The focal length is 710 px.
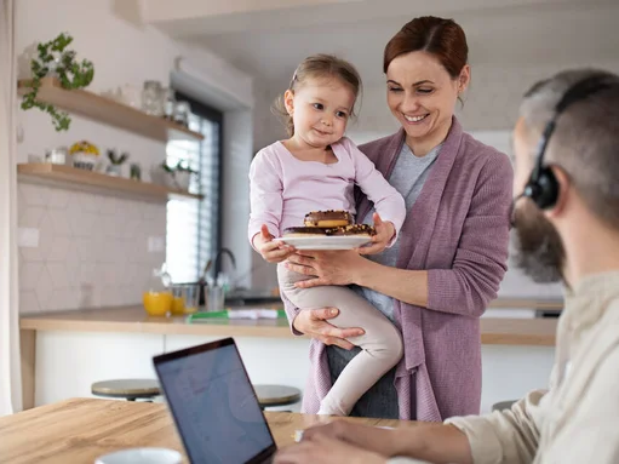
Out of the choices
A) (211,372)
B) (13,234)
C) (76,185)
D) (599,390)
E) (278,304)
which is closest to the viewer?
(599,390)

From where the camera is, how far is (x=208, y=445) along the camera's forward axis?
0.99m

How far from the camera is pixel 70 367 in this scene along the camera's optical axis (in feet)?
10.8

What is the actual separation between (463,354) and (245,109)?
5000 mm

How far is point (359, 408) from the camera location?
164 cm

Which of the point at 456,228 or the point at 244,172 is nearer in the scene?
the point at 456,228

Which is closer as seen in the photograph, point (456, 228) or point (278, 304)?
point (456, 228)

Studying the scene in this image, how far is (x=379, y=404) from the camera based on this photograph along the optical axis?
64.3 inches

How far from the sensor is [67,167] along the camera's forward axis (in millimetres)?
3419

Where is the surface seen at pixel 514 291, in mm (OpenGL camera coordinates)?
(1687, -489, -5806)

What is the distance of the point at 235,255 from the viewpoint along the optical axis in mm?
6289

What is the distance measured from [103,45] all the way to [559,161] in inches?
146

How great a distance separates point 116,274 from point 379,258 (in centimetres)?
291

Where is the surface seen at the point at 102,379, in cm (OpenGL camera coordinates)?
(-95, -68, -324)

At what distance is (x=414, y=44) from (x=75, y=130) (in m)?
2.75

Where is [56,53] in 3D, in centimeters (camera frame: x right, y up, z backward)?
(-131, 92, -366)

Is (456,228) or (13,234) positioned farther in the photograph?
(13,234)

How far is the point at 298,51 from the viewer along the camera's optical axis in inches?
217

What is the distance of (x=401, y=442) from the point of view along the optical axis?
109cm

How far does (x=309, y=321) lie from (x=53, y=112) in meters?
2.35

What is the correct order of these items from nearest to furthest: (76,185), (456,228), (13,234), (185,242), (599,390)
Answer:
(599,390), (456,228), (13,234), (76,185), (185,242)

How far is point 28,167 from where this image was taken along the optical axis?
10.9ft

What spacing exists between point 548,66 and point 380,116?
4.76ft
